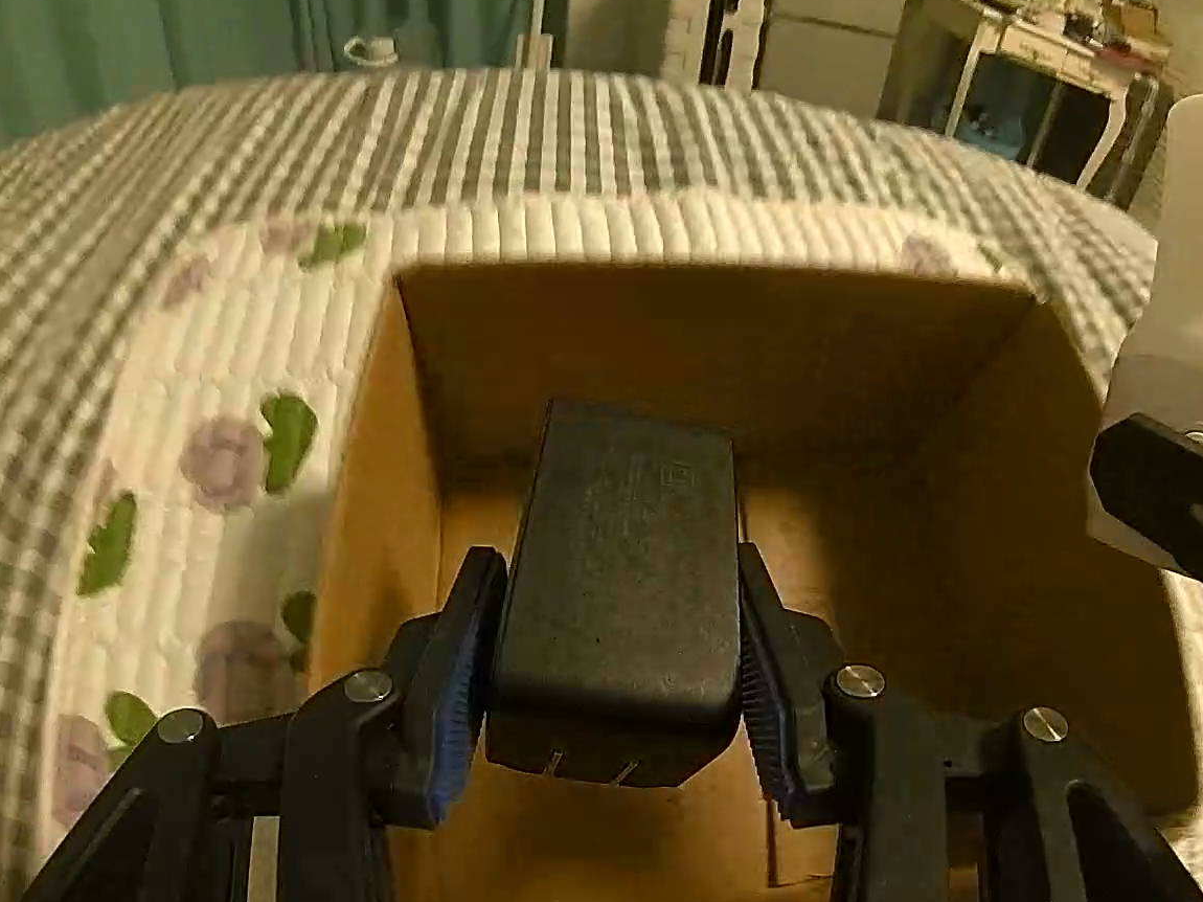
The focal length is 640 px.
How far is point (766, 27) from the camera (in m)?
1.53
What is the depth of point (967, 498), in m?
0.23
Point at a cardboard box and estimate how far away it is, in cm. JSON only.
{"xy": [909, 426], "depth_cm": 24.6}
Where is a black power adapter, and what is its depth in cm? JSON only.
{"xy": [613, 681], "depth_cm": 8.4}
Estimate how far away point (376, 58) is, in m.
1.27
